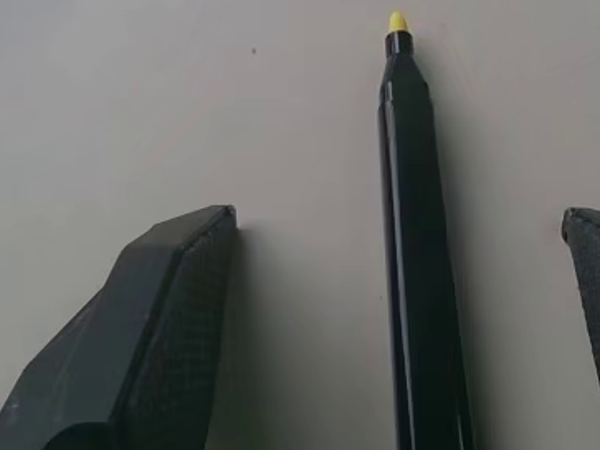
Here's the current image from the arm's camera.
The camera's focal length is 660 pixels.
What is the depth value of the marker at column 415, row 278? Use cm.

Roughly 9.3 cm.

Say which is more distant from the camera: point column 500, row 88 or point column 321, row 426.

Point column 500, row 88.

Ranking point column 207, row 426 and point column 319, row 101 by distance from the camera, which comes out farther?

Point column 319, row 101.

